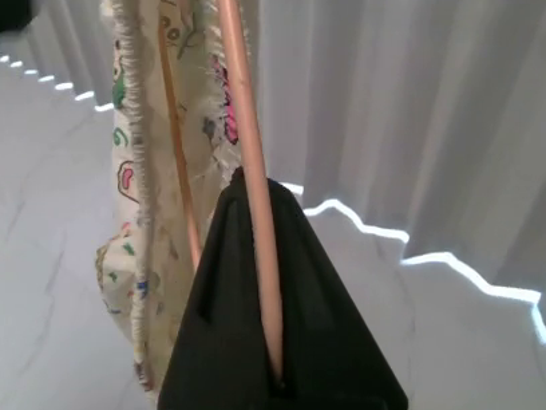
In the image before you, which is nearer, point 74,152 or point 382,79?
point 382,79

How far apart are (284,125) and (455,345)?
0.898 metres

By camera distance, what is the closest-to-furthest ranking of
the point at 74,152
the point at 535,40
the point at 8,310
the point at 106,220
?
the point at 535,40, the point at 8,310, the point at 106,220, the point at 74,152

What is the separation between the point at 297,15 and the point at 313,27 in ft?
0.226

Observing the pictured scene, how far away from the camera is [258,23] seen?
140.1 centimetres

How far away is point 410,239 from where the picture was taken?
150.5 centimetres

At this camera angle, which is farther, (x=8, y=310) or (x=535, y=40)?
(x=8, y=310)

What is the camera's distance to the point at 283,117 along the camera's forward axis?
1.608 meters

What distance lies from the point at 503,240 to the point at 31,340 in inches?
56.91

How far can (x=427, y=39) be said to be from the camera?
113.4 cm

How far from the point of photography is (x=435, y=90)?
120.9 centimetres

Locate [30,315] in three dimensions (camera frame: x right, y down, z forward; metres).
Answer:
(-0.770, 0.351, 1.281)

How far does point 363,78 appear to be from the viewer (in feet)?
4.371

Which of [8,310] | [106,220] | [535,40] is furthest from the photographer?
[106,220]

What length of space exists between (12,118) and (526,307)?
2.277m

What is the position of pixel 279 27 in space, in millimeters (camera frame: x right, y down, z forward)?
(13, -561, 1379)

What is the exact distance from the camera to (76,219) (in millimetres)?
1583

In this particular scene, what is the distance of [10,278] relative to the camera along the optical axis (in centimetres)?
137.5

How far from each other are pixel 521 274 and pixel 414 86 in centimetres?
65.6

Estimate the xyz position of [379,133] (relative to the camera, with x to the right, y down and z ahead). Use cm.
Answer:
(32.4, -22.5, 141.4)

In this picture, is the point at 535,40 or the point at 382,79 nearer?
the point at 535,40

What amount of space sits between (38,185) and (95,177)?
0.797 feet

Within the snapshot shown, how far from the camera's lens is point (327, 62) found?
1.333 meters
